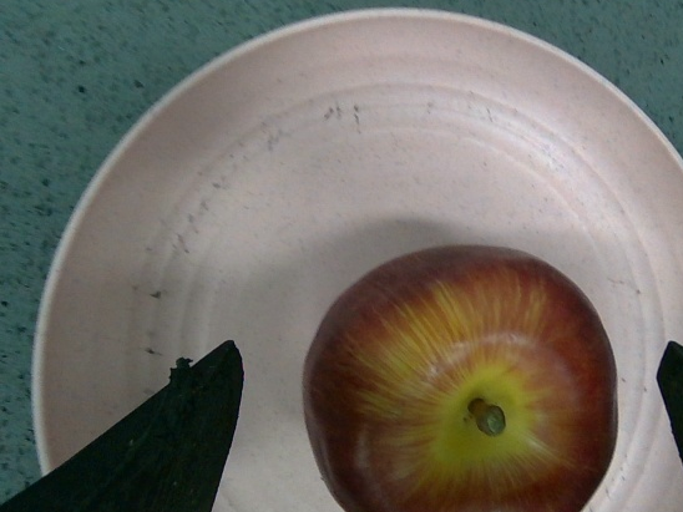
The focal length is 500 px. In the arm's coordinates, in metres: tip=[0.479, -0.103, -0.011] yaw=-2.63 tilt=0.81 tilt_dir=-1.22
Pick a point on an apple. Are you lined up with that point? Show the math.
Apple: pixel (461, 389)
Where the gripper would land if lowered vertically: (446, 360)
Gap right in the image ≈ 0.004 m
Gap up in the image ≈ -0.006 m
Image right, in the arm's axes = (cos(yaw), sin(yaw)) = (cos(-2.63), sin(-2.63)) = (-0.872, -0.490)
Image up, in the arm's axes = (-sin(yaw), cos(yaw)) = (0.490, -0.872)
Move = gap right × image right + gap up × image up = 0.004 × (-0.872, -0.490) + (-0.006) × (0.490, -0.872) = (-0.006, 0.003) m
New position = tip + move = (0.479, -0.103) + (-0.006, 0.003) = (0.473, -0.100) m
Distance to move = √((-0.006)² + 0.003²) = 0.007 m
Lined up (within 0.02 m)? 0.007 < 0.02, so yes
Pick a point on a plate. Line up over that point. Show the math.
Plate: pixel (353, 140)
Where the gripper would land if lowered vertically: (446, 360)
Gap right in the image ≈ -0.017 m
Gap up in the image ≈ 0.082 m
Image right, in the arm's axes = (cos(yaw), sin(yaw)) = (cos(-2.63), sin(-2.63)) = (-0.872, -0.490)
Image up, in the arm's axes = (-sin(yaw), cos(yaw)) = (0.490, -0.872)
Move = gap right × image right + gap up × image up = -0.017 × (-0.872, -0.490) + 0.082 × (0.490, -0.872) = (0.055, -0.063) m
New position = tip + move = (0.479, -0.103) + (0.055, -0.063) = (0.534, -0.166) m
Distance to move = √(0.055² + (-0.063)²) = 0.084 m
Lined up to begin with (within 0.02 m)? 0.084 ≥ 0.02, so no
